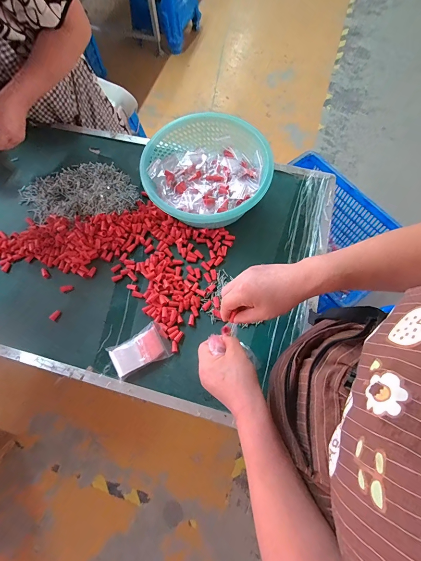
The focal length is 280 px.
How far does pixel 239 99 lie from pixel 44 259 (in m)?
1.746

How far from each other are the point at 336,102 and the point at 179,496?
2.344 metres

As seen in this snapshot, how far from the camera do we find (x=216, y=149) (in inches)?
27.11

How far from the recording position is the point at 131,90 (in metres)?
2.111

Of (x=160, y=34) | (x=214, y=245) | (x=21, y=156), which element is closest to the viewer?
(x=214, y=245)

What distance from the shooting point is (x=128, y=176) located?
0.707 m

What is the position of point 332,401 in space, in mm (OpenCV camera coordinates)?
(132, 131, 305)

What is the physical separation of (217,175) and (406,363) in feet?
1.693

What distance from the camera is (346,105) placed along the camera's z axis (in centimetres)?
183.5

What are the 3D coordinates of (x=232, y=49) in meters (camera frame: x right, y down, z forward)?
(0.158, -1.669, 2.033)

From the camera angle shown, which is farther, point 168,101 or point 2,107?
point 168,101

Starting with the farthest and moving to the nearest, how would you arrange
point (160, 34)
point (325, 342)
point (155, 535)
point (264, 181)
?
point (160, 34) > point (155, 535) > point (264, 181) > point (325, 342)

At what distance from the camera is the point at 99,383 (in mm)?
545

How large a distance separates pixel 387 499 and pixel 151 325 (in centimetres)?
46.0

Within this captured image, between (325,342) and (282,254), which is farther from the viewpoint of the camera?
(282,254)

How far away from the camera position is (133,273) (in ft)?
2.021

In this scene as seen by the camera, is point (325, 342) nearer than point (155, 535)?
Yes

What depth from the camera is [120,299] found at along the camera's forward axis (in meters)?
0.604

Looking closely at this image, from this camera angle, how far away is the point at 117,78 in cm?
208.2

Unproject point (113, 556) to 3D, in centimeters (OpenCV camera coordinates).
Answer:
(-35.3, 100.9, 102.6)

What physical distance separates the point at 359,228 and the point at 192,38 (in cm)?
193.5

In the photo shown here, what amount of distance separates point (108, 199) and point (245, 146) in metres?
0.341

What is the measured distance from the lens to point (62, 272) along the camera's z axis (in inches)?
24.72
